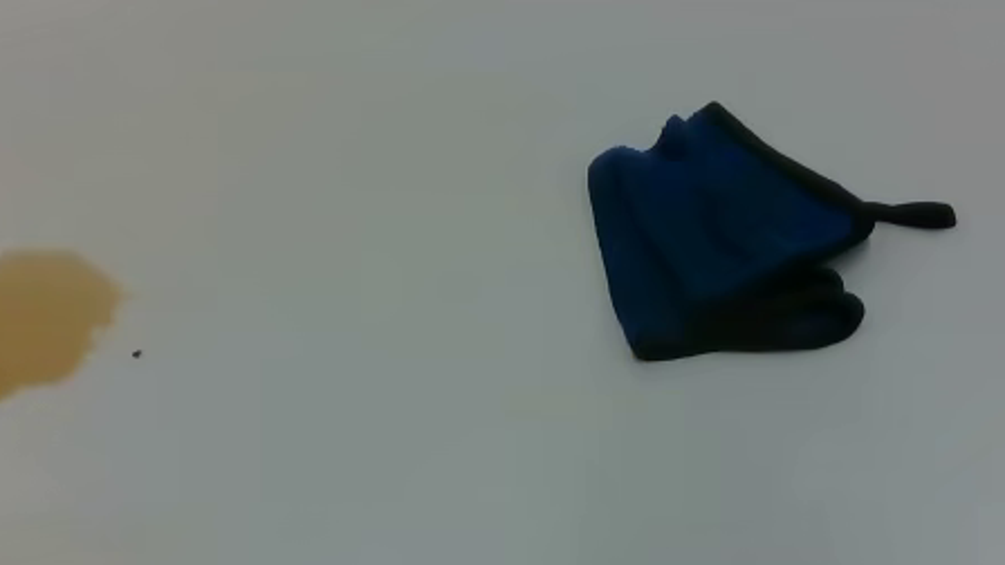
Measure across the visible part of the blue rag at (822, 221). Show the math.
Actual size ≈ 16.0 cm
Edges: (599, 238), (953, 212)
Apparent size = √((953 − 599)² + (238 − 212)²) = 355 px
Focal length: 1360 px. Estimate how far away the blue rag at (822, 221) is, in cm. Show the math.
Depth = focal length × actual size ÷ apparent size = 1360 × 16.0 ÷ 355 = 61.3 cm
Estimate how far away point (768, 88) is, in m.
0.674
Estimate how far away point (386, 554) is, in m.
0.539
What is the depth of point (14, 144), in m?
0.672
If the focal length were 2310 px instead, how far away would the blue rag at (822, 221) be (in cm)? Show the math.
Depth = focal length × actual size ÷ apparent size = 2310 × 16.0 ÷ 355 = 104.1 cm
